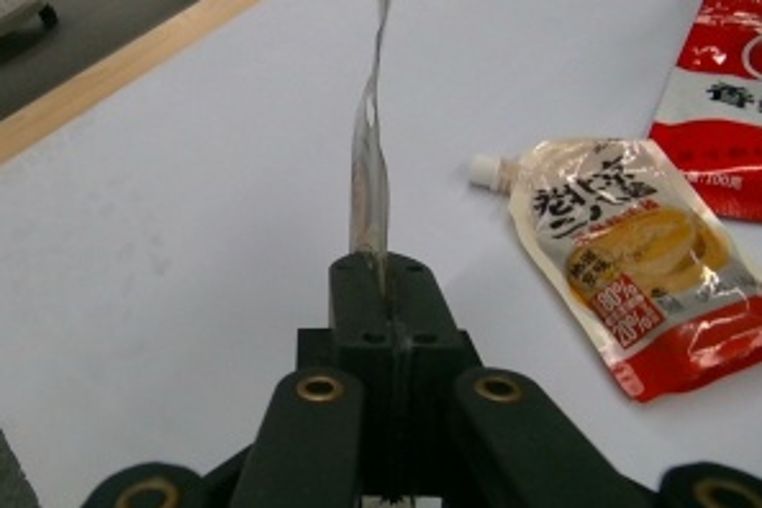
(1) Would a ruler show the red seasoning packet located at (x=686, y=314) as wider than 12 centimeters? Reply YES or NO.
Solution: NO
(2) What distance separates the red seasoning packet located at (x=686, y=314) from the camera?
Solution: 24.7 centimeters from the camera.
